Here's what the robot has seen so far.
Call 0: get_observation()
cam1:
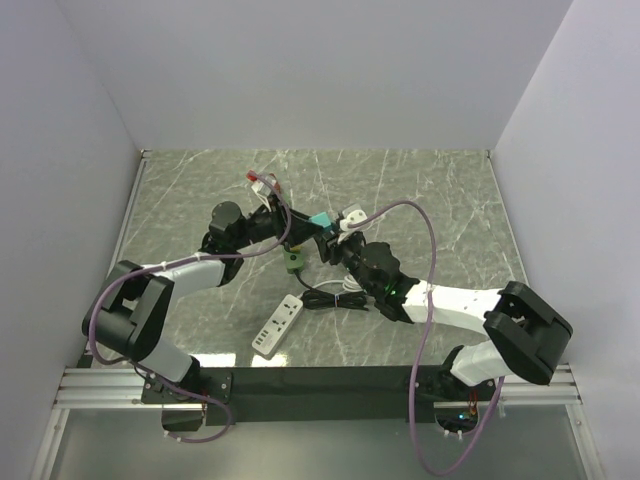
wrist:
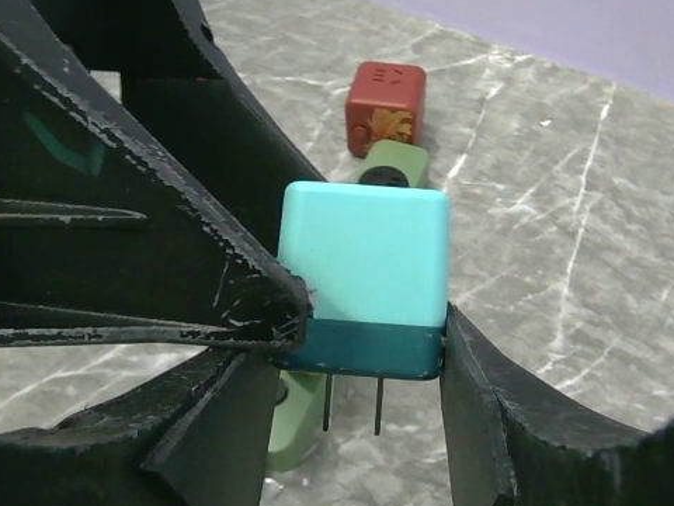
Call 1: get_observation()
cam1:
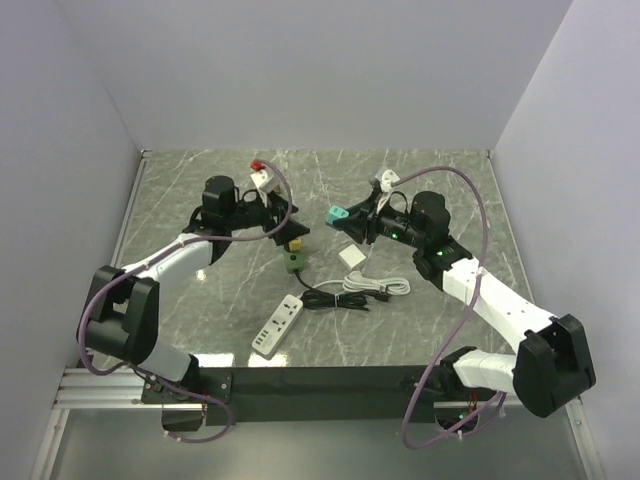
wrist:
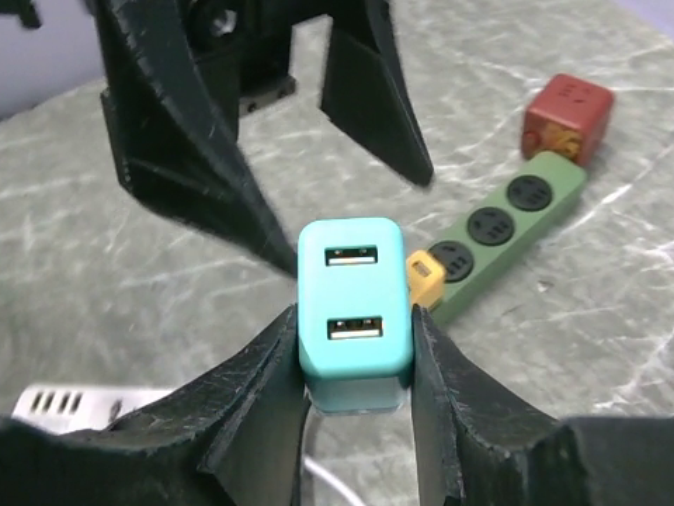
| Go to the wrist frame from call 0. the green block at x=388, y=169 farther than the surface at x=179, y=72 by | 24.7 centimeters |
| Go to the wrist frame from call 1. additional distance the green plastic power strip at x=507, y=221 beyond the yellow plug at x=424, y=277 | 6.4 centimeters |
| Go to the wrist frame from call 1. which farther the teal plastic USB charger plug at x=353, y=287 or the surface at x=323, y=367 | the teal plastic USB charger plug at x=353, y=287 |
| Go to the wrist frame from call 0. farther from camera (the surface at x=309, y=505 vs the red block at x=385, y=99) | the red block at x=385, y=99 |
